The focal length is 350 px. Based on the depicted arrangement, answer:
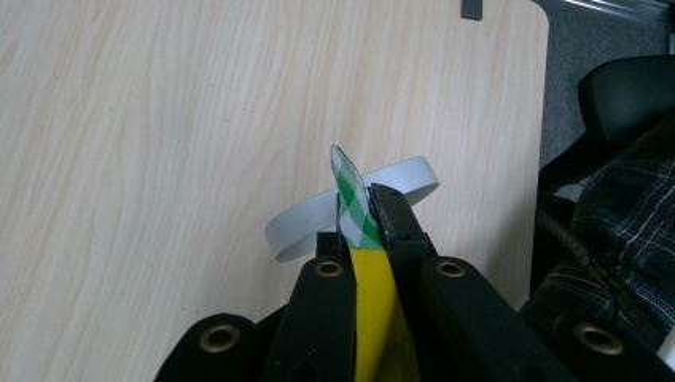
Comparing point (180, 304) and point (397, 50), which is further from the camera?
point (397, 50)

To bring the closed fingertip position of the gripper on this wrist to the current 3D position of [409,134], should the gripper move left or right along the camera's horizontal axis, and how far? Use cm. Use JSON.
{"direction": "right", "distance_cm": 5.7}

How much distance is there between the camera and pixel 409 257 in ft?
0.264

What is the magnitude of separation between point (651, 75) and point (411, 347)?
394mm

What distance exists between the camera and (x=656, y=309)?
21.5cm

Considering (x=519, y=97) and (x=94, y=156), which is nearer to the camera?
(x=94, y=156)

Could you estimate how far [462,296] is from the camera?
63mm

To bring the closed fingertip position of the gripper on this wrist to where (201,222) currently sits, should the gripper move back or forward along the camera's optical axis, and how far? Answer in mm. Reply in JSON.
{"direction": "forward", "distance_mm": 172}

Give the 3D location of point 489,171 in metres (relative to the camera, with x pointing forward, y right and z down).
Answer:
(0.319, 0.140, -0.018)

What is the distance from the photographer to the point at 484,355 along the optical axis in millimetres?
49

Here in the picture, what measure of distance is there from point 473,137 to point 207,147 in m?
0.241

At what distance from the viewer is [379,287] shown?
0.077 metres

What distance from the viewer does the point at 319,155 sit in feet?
1.004

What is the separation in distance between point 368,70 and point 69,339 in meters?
0.332

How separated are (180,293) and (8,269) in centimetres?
13.2

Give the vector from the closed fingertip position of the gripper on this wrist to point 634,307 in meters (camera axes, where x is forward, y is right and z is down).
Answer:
(0.101, 0.176, 0.066)

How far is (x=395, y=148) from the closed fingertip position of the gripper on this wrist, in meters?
0.210

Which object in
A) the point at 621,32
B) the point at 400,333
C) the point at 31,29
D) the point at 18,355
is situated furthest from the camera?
the point at 621,32

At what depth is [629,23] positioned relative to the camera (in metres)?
1.156

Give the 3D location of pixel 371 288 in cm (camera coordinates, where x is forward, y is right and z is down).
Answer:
(7.7, 0.8, 2.2)

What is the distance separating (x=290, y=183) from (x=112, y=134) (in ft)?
0.516

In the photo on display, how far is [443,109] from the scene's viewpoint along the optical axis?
1.067 ft

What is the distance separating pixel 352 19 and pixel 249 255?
24.1cm

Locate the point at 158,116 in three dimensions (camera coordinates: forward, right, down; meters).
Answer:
(0.299, -0.156, -0.064)

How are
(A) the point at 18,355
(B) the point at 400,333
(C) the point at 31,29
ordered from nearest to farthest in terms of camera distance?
(B) the point at 400,333 < (A) the point at 18,355 < (C) the point at 31,29

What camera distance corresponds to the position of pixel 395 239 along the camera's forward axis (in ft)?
0.267
